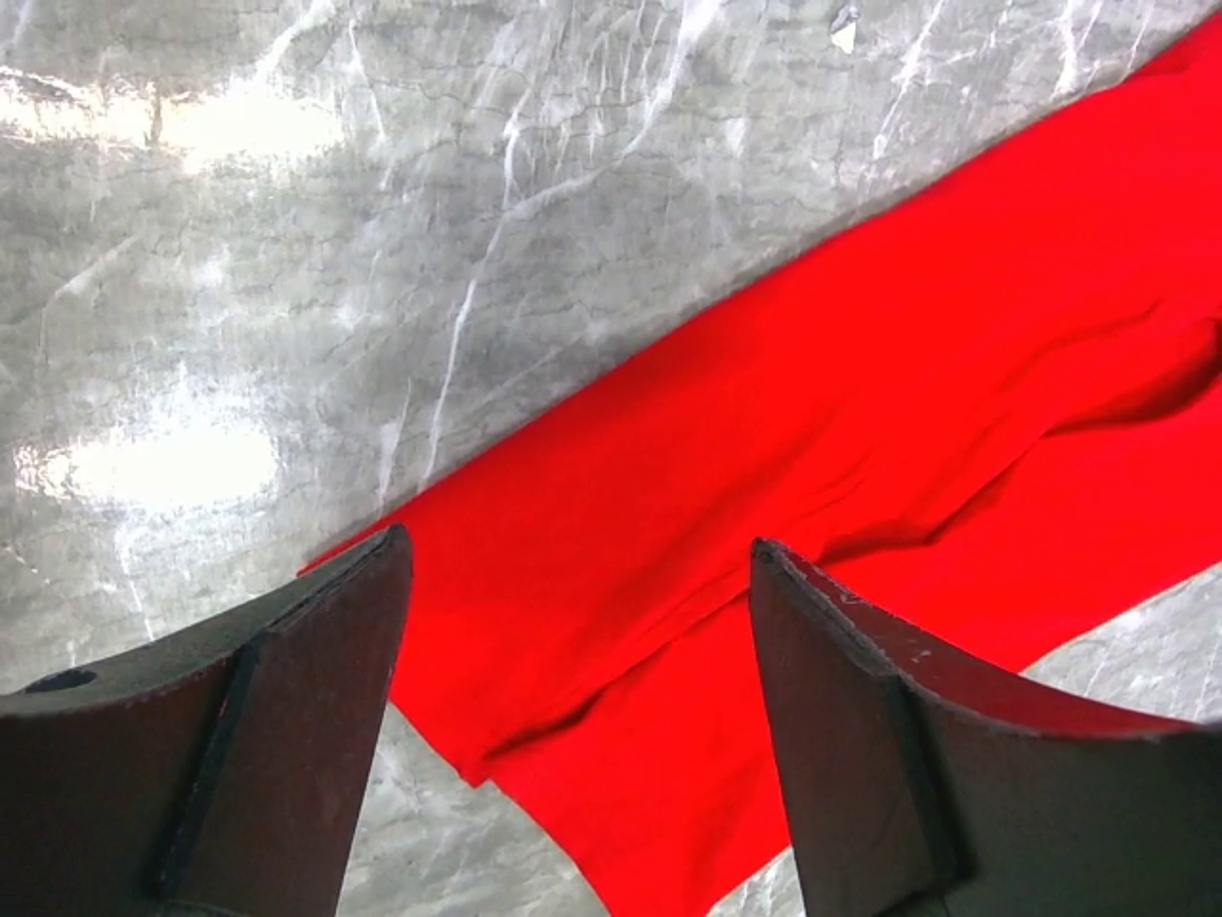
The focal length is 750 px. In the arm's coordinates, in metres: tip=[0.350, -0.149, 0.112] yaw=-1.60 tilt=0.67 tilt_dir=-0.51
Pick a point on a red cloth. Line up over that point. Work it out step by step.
Red cloth: at (961, 405)
Where the gripper would land: (487, 431)
Offset right in the picture ≈ 0.181 m
Offset up in the picture ≈ -0.002 m
Picture right, in the arm's axes = (cos(yaw), sin(yaw)) = (cos(-1.60), sin(-1.60)) = (-0.029, -1.000)
Picture up, in the arm's axes = (-sin(yaw), cos(yaw)) = (1.000, -0.029)
Move = offset right × picture right + offset up × picture up = 0.181 × (-0.029, -1.000) + (-0.002) × (1.000, -0.029) = (-0.007, -0.181) m
Goal = tip + move = (0.350, -0.149) + (-0.007, -0.181) = (0.343, -0.330) m
Distance to move = √((-0.007)² + (-0.181)²) = 0.181 m
Lined up already (within 0.02 m)? 0.181 ≥ 0.02, so no
